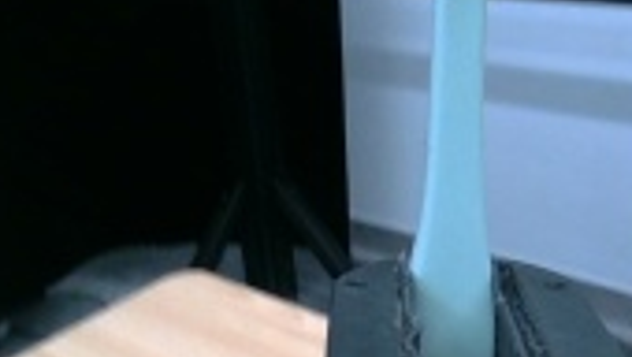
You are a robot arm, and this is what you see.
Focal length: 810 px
I want to know how far the surface at (518,176) is from the camera.
1.60 m
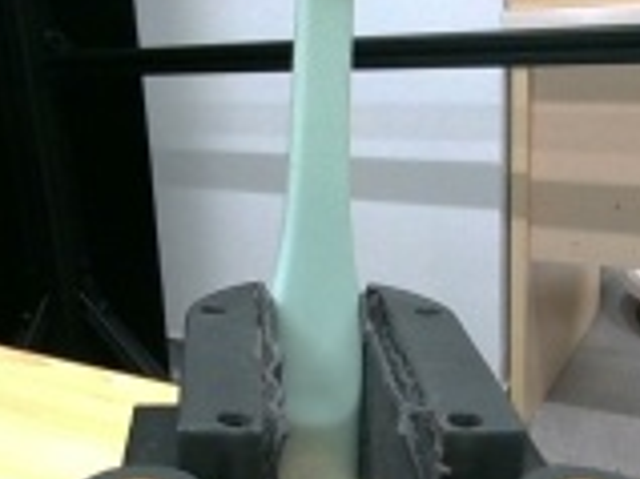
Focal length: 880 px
I want to know how far the surface at (150,476) is from the camera.
0.07 m
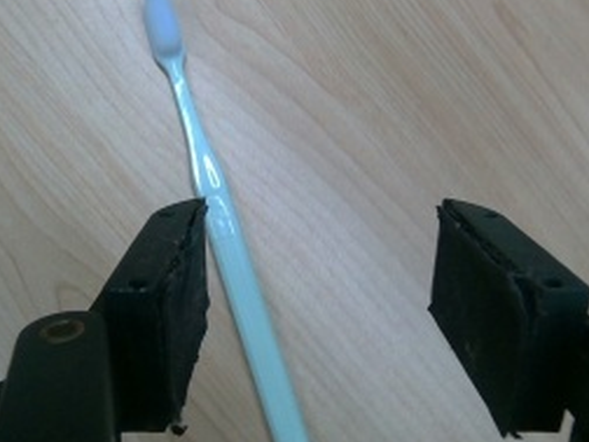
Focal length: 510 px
I want to know how far the surface at (225,202) is from the camera.
0.20 m
